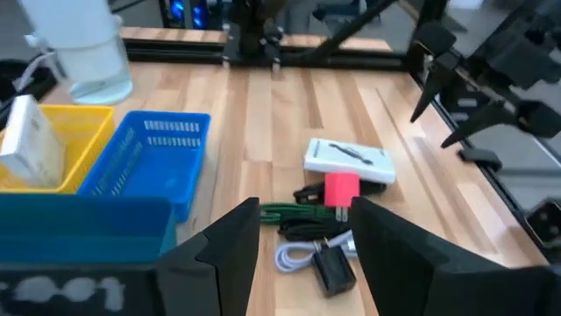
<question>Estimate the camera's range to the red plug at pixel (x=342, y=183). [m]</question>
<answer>0.322 metres.</answer>
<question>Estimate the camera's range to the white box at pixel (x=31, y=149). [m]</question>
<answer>0.311 metres.</answer>
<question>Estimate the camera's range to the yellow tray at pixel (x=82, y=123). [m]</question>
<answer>0.392 metres.</answer>
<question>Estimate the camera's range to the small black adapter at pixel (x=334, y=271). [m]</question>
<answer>0.273 metres.</answer>
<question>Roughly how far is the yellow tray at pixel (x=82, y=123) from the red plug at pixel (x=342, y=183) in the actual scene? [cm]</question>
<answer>36.1 centimetres.</answer>
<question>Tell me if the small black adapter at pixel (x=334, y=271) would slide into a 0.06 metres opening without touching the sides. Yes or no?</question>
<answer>Yes.</answer>
